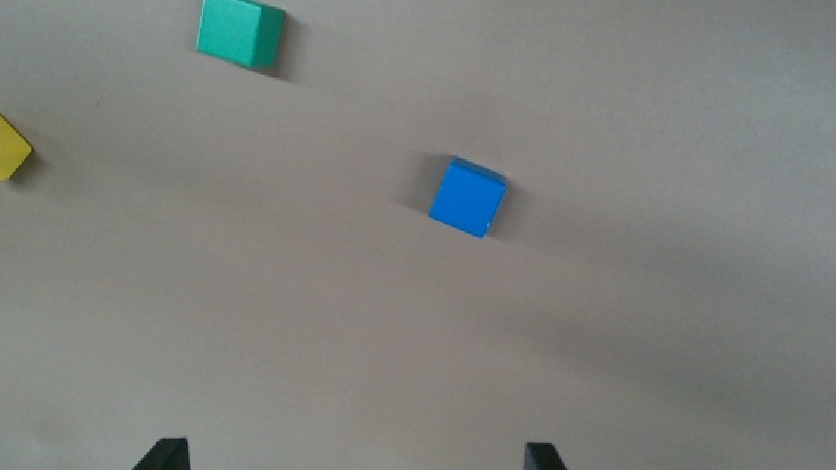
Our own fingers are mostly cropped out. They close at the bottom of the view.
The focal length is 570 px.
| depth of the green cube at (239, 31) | 0.448 m |
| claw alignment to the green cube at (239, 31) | 0.114 m left and 0.196 m up |
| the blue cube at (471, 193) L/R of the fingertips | Right |
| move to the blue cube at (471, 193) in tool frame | 0.071 m right, 0.069 m up and 0.312 m forward |
